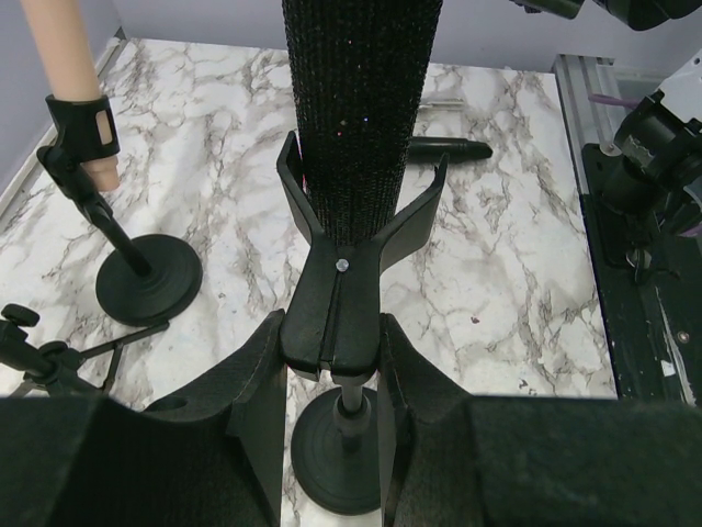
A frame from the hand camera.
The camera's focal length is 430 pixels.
Laterally, the stand at (x=149, y=279) lies away from the gripper tips by 8.4 in left.
For the fingertips to be even with the stand at (x=149, y=279), the arm must advance 8.1 in.
